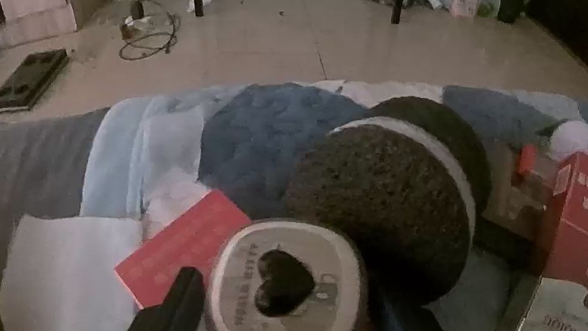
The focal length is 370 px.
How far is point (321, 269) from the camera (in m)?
0.099
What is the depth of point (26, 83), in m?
0.992
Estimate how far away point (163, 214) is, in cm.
16.9
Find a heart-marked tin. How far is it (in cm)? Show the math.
Pixel: (287, 297)
Edges: (208, 293), (365, 302)
Span in pixels = √((365 - 208)² + (302 - 293)²) = 157 px
Real span ≈ 4.3 cm
Depth = focal length × real span / span in pixels = 370 × 4.3 / 157 = 10.1 cm
